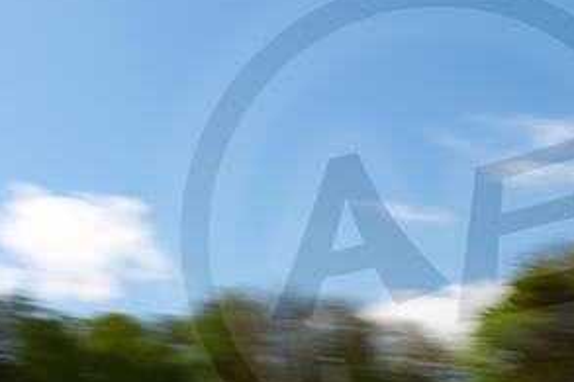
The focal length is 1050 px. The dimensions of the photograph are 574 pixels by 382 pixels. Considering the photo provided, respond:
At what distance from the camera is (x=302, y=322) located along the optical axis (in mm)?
52632

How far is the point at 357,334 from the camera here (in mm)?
50782

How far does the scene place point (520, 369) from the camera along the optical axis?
57319mm

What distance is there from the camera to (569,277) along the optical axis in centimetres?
6499

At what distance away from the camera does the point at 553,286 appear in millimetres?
64564

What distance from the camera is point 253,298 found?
55.4 metres

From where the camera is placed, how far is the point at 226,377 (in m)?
75.4
